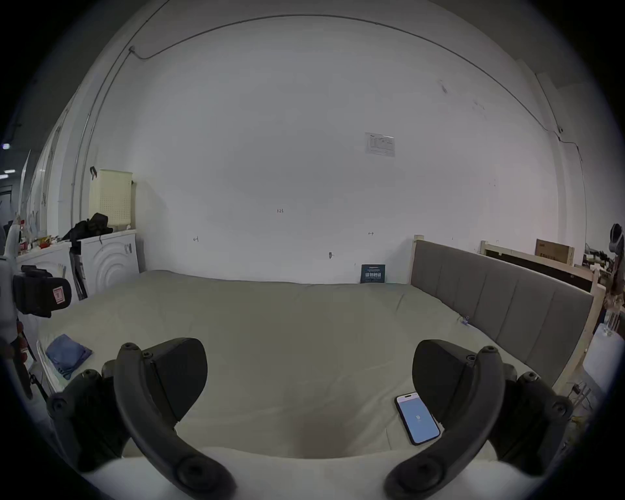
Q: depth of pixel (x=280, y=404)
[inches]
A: 12.8
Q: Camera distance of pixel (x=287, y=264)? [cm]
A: 122.1
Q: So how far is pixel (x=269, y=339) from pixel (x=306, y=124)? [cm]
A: 126.3
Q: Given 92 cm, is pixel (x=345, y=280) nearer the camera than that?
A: No
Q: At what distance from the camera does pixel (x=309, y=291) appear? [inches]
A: 40.9
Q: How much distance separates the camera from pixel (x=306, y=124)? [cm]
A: 106.5
